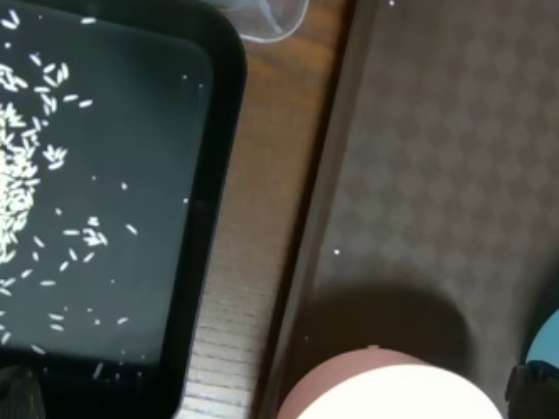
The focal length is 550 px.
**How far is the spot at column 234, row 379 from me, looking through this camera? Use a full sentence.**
The z-distance from the camera to the spot at column 234, row 379 is 28.0 cm.

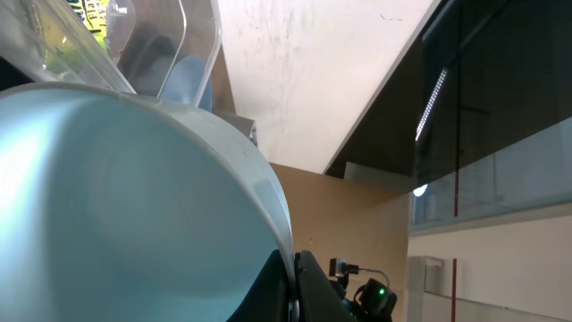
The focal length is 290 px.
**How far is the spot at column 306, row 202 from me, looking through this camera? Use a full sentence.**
The z-distance from the camera to the spot at column 306, row 202 is 125.9 cm.

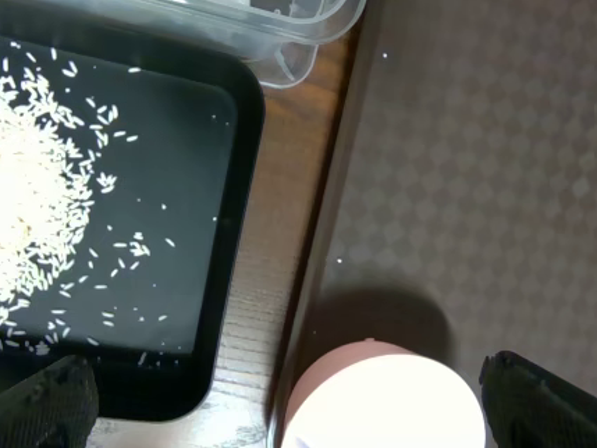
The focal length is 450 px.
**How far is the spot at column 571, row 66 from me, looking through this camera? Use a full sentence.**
The z-distance from the camera to the spot at column 571, row 66 is 29.0 cm.

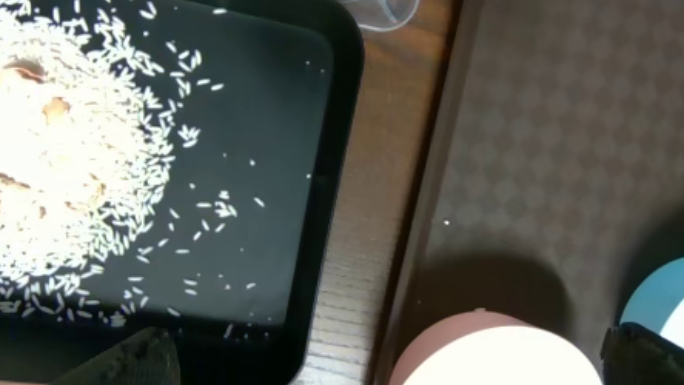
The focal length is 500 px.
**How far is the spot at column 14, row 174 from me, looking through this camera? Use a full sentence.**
The z-distance from the camera to the spot at column 14, row 174 is 24.9 cm.

